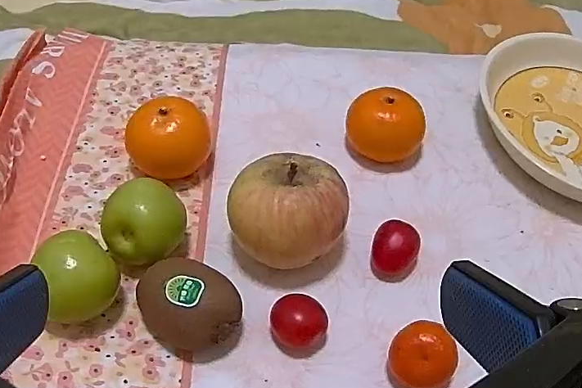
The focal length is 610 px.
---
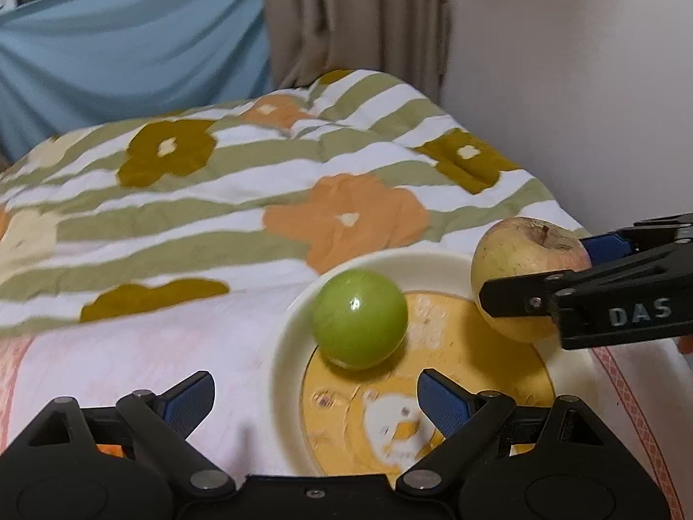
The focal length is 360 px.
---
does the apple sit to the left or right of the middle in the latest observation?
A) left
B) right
B) right
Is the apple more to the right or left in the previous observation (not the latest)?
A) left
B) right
A) left
